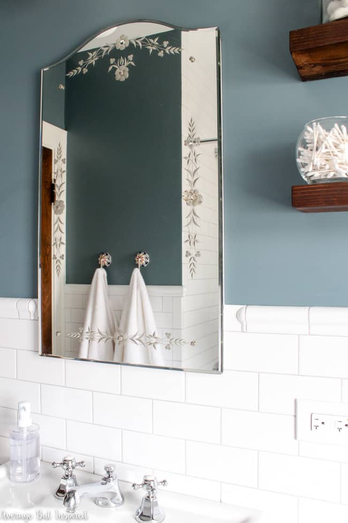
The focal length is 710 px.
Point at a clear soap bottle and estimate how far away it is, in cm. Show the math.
Pixel: (24, 447)
Edge pixels: (23, 481), (24, 401)
Span in the image = √((24 - 23)² + (481 - 401)²) = 80 px
Actual span ≈ 15.5 cm
Distance = focal length · actual span / span in the image = 710 · 15.5 / 80 = 137.6 cm
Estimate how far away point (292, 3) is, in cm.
122.5
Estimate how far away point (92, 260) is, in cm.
137.2
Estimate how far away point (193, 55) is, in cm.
128.4
